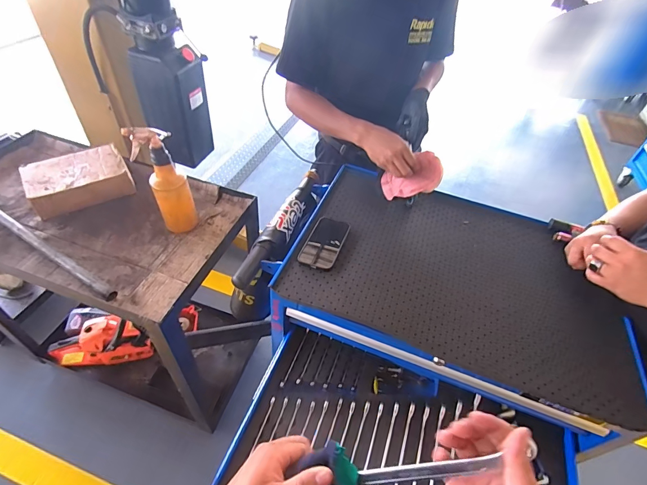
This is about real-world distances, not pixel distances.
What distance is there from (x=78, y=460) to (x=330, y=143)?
4.910 ft

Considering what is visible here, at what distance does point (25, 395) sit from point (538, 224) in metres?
1.903

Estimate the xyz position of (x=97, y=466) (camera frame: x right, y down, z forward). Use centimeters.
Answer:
(-86.0, 85.6, 134.2)

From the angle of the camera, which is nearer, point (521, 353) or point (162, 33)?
point (521, 353)

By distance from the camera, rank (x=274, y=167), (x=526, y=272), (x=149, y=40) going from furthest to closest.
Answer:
(x=274, y=167)
(x=149, y=40)
(x=526, y=272)

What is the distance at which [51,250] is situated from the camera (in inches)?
33.76

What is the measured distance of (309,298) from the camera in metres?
0.654

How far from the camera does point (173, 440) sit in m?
1.424

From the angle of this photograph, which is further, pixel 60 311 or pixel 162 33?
pixel 60 311

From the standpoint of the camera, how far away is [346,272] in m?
0.702

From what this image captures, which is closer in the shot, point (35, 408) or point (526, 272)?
point (526, 272)

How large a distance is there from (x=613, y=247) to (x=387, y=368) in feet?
1.584

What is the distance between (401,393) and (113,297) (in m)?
0.672

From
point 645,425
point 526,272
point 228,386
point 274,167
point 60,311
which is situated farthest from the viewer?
point 274,167

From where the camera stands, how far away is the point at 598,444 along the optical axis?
2.072ft

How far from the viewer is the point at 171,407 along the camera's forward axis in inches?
57.84

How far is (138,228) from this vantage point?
967mm

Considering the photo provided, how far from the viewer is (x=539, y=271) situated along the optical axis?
775 millimetres

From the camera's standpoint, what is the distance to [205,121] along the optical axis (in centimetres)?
137.3

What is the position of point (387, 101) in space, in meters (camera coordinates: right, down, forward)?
(0.176, -0.389, 0.971)

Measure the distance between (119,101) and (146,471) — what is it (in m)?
1.416

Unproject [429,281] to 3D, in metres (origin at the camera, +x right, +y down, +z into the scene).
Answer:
(0.216, 0.079, 0.711)

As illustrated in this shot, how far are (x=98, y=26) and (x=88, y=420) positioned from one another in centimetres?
142.3
